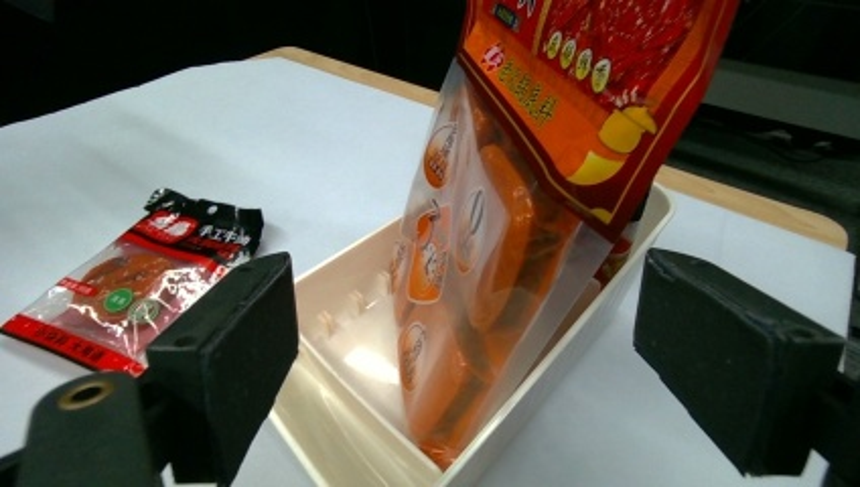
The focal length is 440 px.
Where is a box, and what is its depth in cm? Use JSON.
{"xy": [339, 421], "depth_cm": 24.0}
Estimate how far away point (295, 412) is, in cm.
24.5
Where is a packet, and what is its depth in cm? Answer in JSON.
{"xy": [118, 299], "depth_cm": 28.6}
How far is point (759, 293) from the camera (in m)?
0.075
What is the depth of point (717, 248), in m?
0.353
